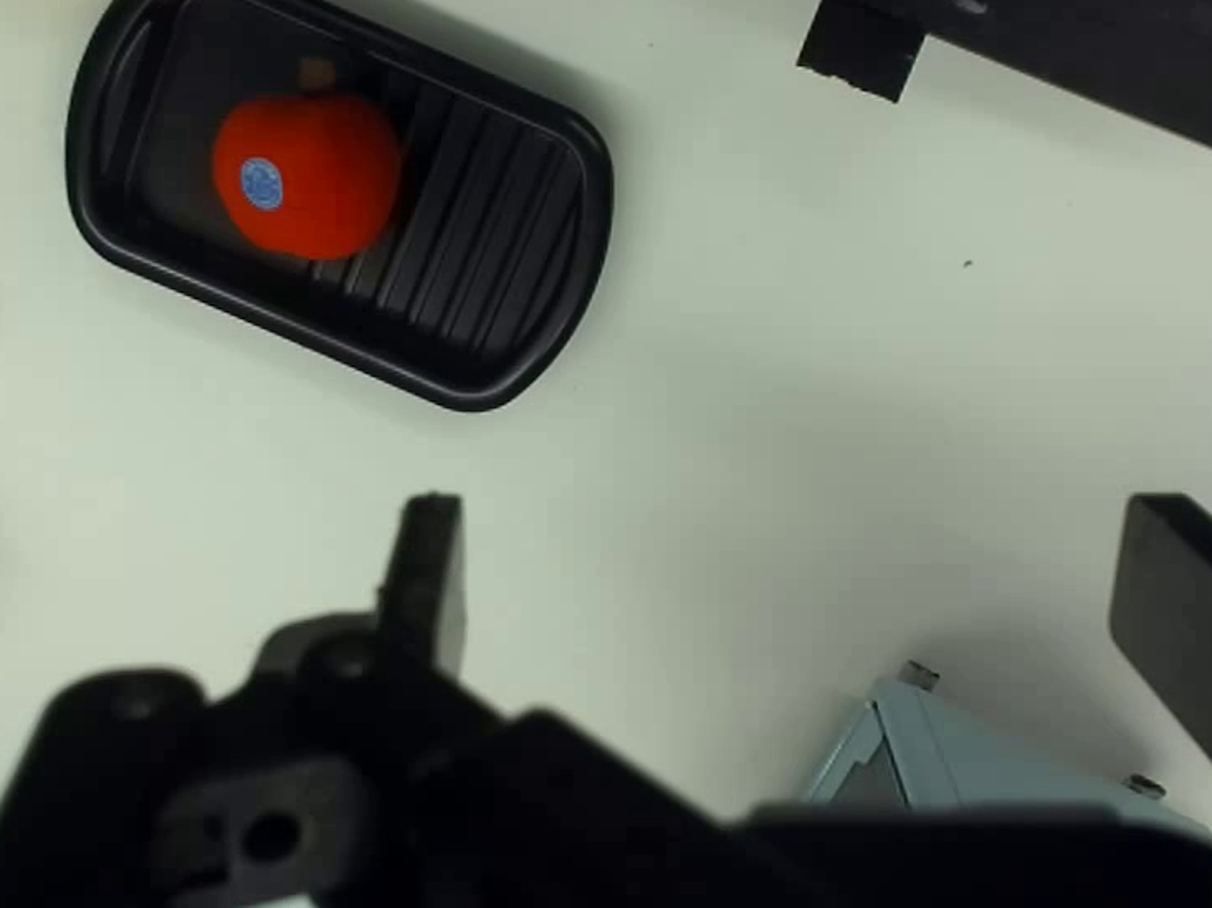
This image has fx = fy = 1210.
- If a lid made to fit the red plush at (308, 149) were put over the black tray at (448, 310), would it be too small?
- yes
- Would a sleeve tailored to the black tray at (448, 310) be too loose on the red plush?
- yes
